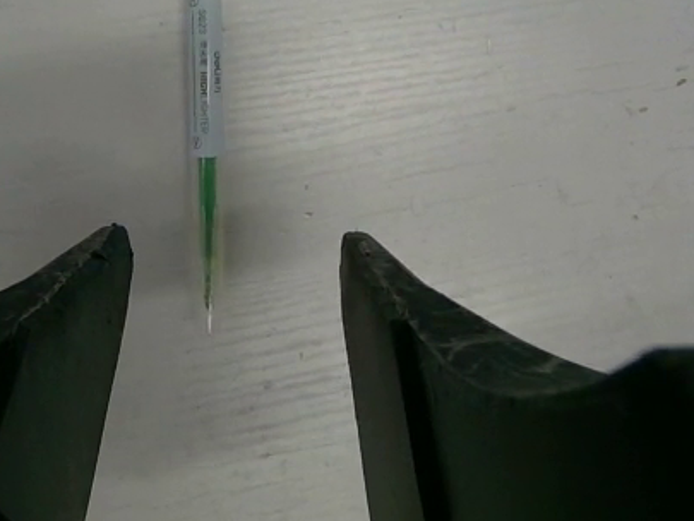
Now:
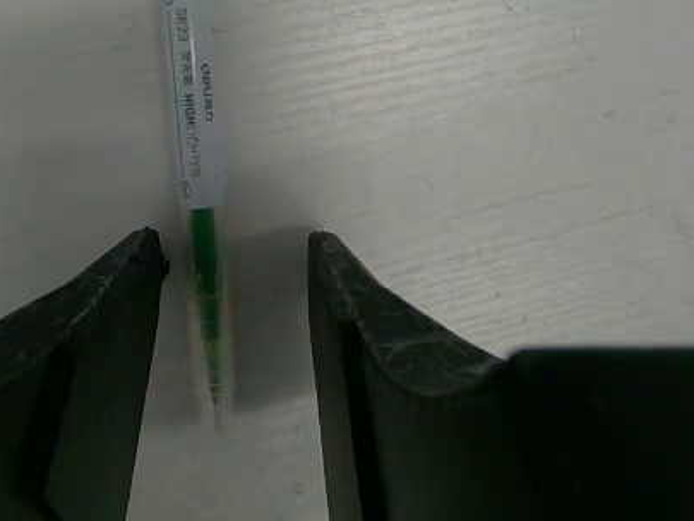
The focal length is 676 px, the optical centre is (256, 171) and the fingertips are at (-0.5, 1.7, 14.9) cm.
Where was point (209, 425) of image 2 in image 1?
[202, 328]
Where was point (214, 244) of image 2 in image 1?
[215, 186]
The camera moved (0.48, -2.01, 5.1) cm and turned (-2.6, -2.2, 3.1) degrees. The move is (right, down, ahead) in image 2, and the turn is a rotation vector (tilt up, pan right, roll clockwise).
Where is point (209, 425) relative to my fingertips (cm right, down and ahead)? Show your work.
Same point in image 1: (202, 328)
Lens distortion: small
Without the rotation = (202, 328) rotated by (2.6, 2.2, -3.1) degrees = (236, 298)
Disparity in y = 298 - 425 = -127 px
Pixels from centre = 298 - 171 = 127 px
Depth = (focal length * move down - pixels from centre * move ahead) / disparity = (676 * (-2.01) - 127 * 5.1) / (-127) = (-1358.76 - 647.7) / (-127) = -2006.46 / (-127) = 15.8 cm
Right of the camera = (x - centre x) * depth / focal length = (209 - 256) * 15.8 / 676 = -1.1 cm
Down from the camera = (y - centre y) * depth / focal length = (425 - 171) * 15.8 / 676 = 5.9 cm
Offset = (right, down, depth) - fingertips = (-1.1, 5.9, 15.8) - (-0.5, 1.7, 14.9) = (-0.6, 4.2, 0.9) cm
If I closed now, would that point be between the fingertips? no
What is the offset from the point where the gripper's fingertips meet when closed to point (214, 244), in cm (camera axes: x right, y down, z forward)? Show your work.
Same point in image 1: (215, 186)
Lens distortion: small
Without the rotation = (215, 186) rotated by (2.6, 2.2, -3.1) degrees = (241, 157)
Disparity in y = 157 - 244 = -87 px
Pixels from centre = 157 - 171 = -14 px
Depth = (focal length * move down - pixels from centre * move ahead) / disparity = (676 * (-2.01) - (-14) * 5.1) / (-87) = (-1358.76 - (-71.4)) / (-87) = -1287.36 / (-87) = 14.8 cm
Right of the camera = (x - centre x) * depth / focal length = (214 - 256) * 14.8 / 676 = -0.9 cm
Down from the camera = (y - centre y) * depth / focal length = (244 - 171) * 14.8 / 676 = 1.6 cm
Offset = (right, down, depth) - fingertips = (-0.9, 1.6, 14.8) - (-0.5, 1.7, 14.9) = (-0.4, -0.1, -0.1) cm
If I closed now, would that point be between the fingertips? yes
